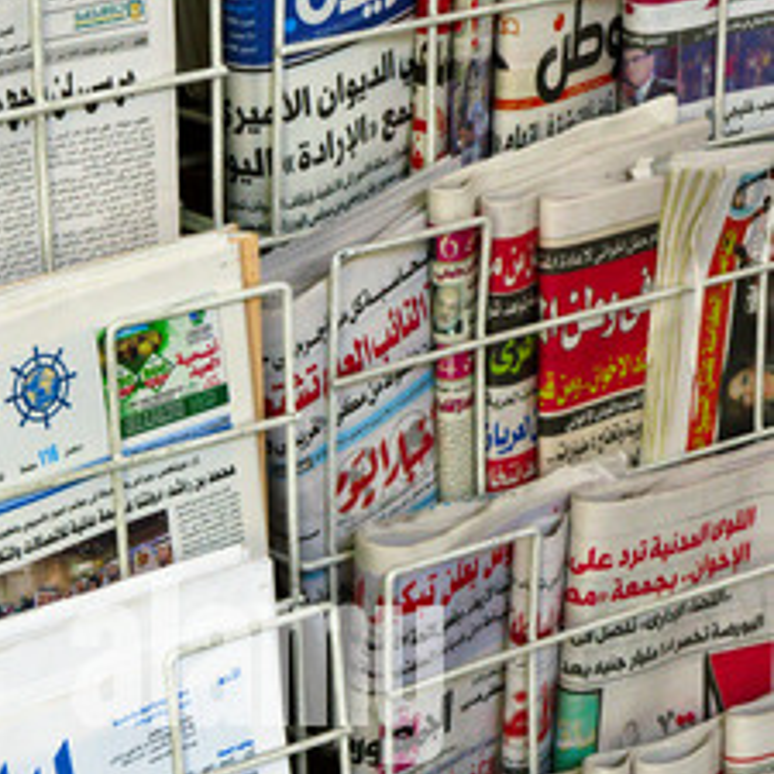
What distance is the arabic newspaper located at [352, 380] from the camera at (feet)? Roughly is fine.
7
